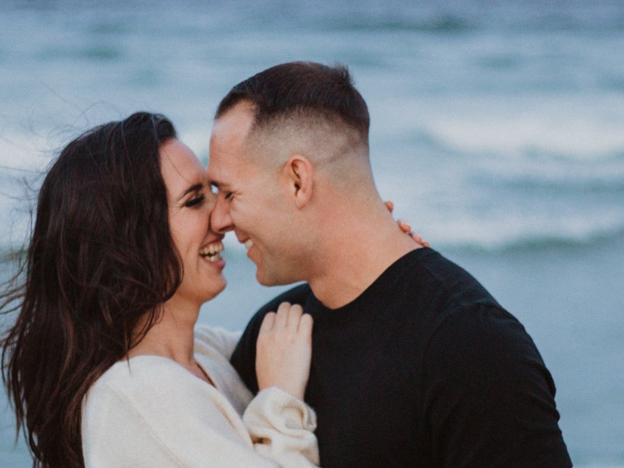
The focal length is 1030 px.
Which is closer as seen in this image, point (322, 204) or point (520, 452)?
point (520, 452)

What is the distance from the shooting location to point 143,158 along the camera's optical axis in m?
2.44

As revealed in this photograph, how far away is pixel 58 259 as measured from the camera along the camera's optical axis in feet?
7.77

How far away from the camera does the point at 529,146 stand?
49.2ft

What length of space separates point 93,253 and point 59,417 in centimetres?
39

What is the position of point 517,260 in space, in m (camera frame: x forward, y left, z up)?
(10.48, -2.05, -0.27)

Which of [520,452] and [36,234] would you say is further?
[36,234]

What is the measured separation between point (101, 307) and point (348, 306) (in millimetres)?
588

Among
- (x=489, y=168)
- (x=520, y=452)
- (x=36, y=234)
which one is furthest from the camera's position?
(x=489, y=168)

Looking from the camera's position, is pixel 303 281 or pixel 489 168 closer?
pixel 303 281

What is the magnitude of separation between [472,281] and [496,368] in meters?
0.29

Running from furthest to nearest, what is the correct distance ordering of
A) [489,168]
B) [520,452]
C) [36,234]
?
1. [489,168]
2. [36,234]
3. [520,452]

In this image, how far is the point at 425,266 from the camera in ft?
7.85

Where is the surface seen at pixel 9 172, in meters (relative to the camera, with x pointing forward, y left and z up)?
(10.88, 3.22, 0.66)

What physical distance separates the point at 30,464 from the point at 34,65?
1343 cm

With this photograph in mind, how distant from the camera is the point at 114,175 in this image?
239 centimetres

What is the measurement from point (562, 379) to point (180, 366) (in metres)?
5.73

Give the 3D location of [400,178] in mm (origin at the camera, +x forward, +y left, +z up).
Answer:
(13257, -1105, 694)

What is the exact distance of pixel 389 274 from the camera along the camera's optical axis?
95.9 inches

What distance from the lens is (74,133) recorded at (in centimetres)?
279

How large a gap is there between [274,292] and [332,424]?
661cm

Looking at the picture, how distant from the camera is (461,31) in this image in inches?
962

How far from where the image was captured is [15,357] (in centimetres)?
243
